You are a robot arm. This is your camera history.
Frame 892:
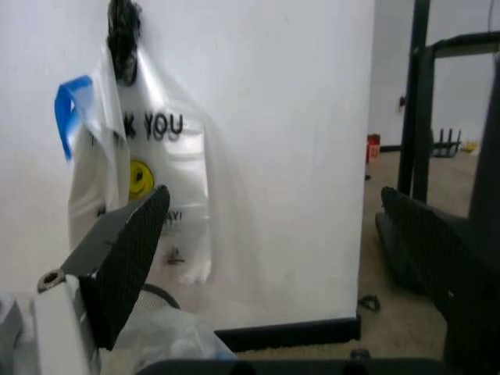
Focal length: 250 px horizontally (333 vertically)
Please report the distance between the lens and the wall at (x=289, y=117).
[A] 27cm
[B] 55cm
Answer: [B] 55cm
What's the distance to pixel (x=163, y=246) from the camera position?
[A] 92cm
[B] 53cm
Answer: [B] 53cm
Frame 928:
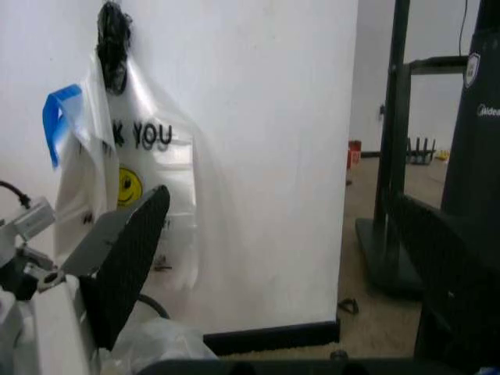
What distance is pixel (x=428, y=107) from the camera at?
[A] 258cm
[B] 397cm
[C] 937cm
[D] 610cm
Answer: [A] 258cm
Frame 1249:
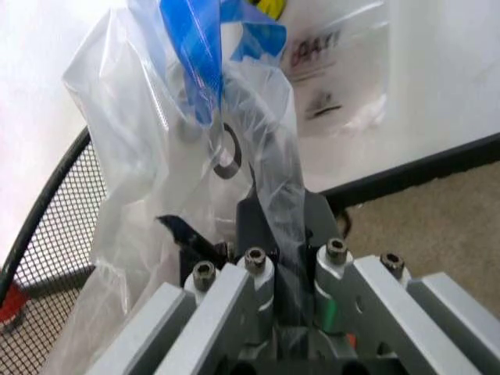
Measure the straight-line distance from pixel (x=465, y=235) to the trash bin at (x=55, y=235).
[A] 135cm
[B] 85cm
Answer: [B] 85cm
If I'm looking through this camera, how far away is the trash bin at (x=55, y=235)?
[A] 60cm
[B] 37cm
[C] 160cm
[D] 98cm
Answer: [A] 60cm
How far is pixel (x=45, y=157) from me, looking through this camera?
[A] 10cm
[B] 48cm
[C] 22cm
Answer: [B] 48cm
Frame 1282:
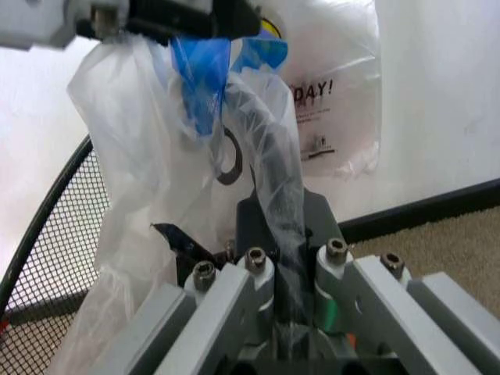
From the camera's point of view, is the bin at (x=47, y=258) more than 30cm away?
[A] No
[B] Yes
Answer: [B] Yes
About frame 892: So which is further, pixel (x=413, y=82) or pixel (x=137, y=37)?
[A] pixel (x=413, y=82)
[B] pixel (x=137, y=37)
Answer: [A] pixel (x=413, y=82)
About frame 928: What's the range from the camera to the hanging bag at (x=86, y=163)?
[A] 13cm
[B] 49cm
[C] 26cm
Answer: [B] 49cm
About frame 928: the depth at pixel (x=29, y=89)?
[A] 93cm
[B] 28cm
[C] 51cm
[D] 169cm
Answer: [C] 51cm
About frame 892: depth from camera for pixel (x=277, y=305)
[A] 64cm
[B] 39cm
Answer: [A] 64cm
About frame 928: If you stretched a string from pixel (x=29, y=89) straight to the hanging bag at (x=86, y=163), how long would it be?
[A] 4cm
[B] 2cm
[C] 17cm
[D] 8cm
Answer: [C] 17cm
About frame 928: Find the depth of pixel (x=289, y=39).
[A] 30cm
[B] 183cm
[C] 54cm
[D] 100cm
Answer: [C] 54cm
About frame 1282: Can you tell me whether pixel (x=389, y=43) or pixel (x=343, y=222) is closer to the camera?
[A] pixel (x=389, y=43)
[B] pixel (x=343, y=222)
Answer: [A] pixel (x=389, y=43)
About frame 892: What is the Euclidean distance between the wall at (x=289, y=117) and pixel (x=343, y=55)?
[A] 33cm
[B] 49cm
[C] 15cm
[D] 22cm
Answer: [C] 15cm
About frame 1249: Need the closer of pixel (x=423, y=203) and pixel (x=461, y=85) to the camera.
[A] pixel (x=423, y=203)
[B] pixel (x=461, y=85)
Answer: [B] pixel (x=461, y=85)
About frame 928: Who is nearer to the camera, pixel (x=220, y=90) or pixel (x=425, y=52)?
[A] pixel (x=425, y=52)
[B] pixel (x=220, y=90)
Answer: [B] pixel (x=220, y=90)
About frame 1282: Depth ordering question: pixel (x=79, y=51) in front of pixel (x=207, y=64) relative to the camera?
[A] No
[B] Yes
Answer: [A] No
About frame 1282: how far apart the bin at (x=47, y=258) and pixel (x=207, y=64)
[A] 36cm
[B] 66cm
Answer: [B] 66cm
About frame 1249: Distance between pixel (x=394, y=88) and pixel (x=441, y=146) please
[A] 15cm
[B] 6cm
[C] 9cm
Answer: [A] 15cm
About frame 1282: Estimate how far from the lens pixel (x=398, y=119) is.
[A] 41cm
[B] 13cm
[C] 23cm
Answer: [A] 41cm
